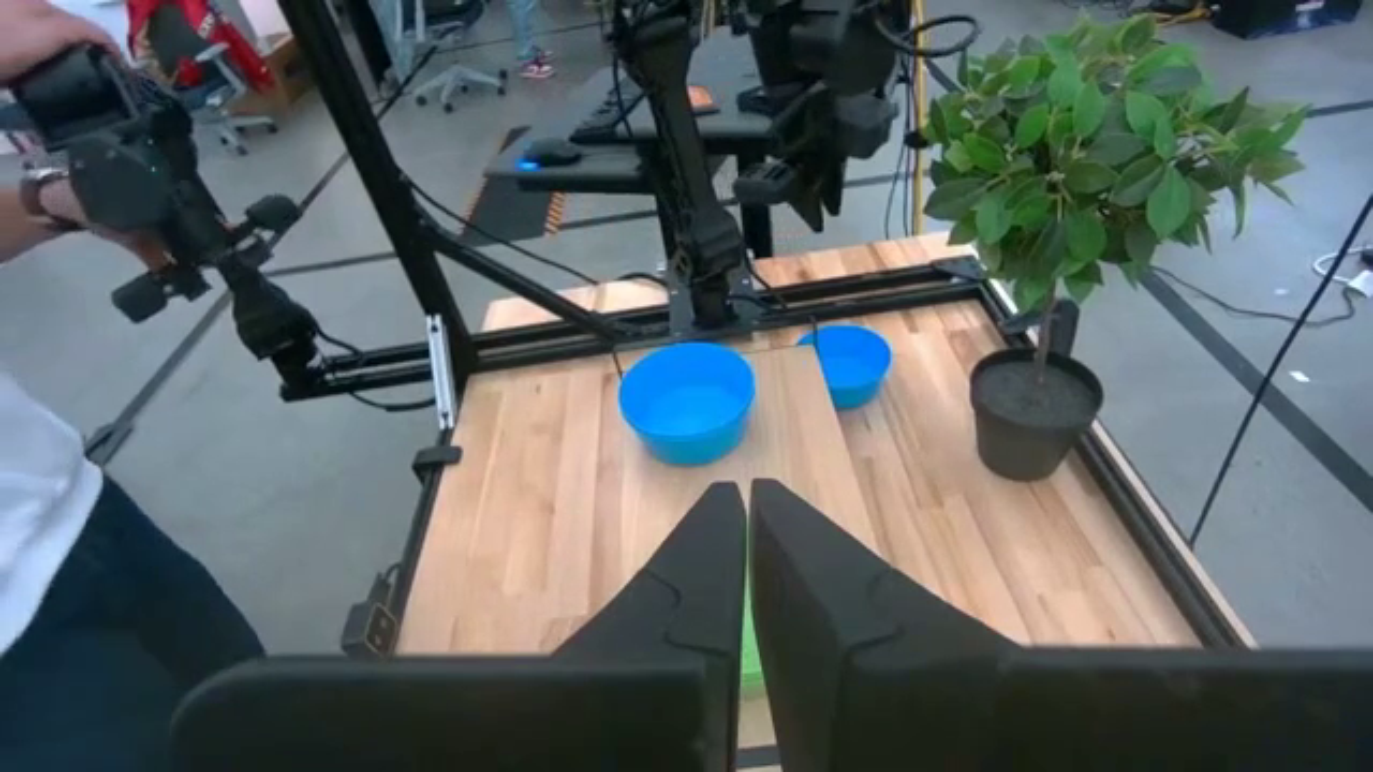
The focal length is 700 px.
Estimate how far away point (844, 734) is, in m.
0.063
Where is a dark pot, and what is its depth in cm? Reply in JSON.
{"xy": [1037, 414], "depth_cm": 67.3}
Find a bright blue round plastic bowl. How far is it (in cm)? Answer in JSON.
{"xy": [689, 384], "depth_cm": 64.5}
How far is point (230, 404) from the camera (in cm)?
244.8
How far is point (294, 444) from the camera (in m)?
2.234
